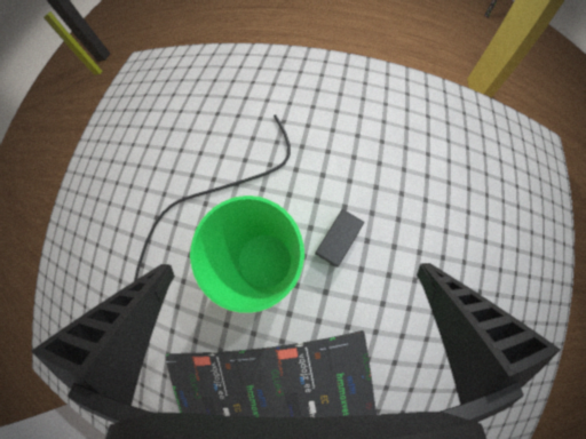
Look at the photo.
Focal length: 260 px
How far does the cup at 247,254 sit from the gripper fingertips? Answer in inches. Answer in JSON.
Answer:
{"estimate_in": 7.1}
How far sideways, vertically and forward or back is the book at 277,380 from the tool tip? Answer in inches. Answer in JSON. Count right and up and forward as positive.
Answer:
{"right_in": -0.7, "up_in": -7.6, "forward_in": 1.7}
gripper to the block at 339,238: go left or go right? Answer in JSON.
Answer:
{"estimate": "right"}
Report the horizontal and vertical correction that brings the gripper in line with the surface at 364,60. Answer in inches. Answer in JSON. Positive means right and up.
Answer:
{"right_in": 4.4, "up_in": 5.1}
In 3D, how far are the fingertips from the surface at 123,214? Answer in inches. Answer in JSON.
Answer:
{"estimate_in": 12.4}
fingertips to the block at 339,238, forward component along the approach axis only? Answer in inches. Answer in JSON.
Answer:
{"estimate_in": 5.5}
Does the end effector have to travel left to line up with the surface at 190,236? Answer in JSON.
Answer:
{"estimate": true}
